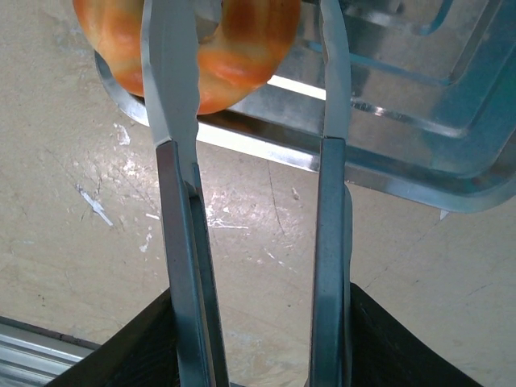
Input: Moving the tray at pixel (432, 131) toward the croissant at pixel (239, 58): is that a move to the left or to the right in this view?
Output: left
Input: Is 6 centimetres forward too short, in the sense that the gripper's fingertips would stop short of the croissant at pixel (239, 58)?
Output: yes
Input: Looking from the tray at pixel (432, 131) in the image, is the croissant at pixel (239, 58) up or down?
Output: up
